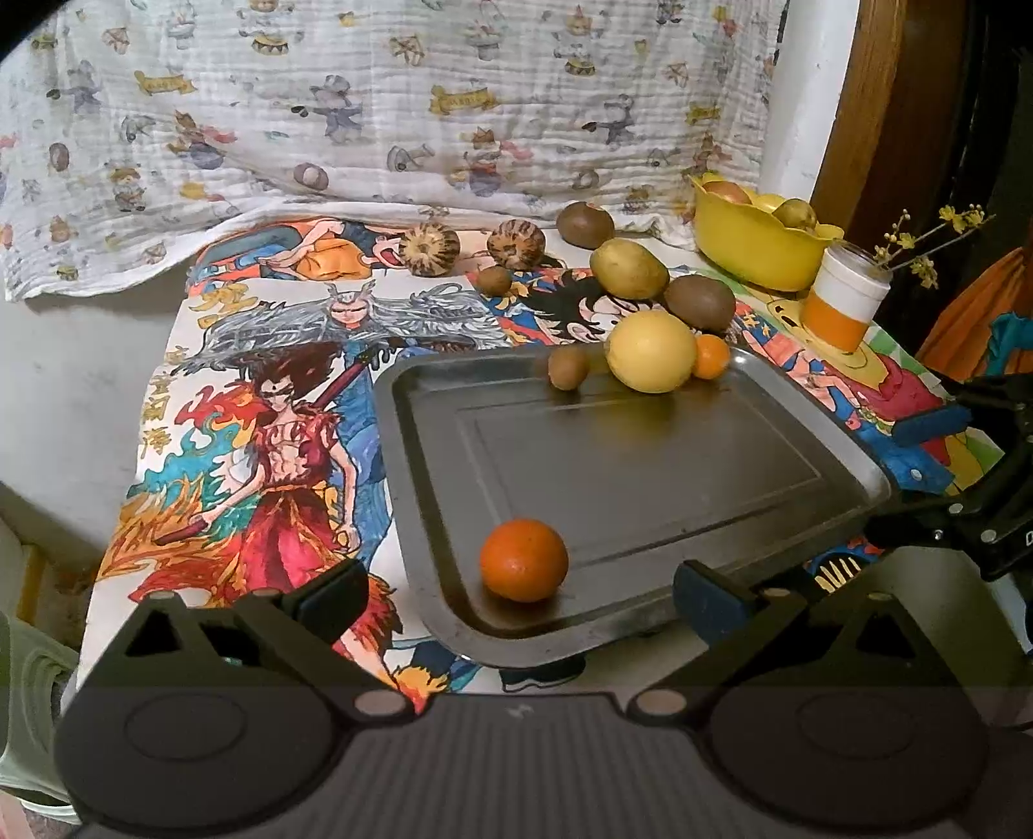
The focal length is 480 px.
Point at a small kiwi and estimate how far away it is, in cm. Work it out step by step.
Position in the image: (568, 362)
Edge pixels: (568, 344), (568, 390)
Apparent size = 390 - 344 = 46 px
Physical size: about 3.0 cm
Distance = focal length * physical size / apparent size = 480 * 3.0 / 46 = 31.3 cm
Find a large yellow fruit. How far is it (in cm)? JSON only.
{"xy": [651, 350], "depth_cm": 28.8}
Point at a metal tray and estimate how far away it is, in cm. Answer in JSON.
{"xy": [736, 473], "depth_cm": 26.5}
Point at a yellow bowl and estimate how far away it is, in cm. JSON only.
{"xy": [762, 252], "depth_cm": 45.8}
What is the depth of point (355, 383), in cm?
27.4
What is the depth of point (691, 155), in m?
0.507
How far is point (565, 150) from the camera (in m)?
0.458
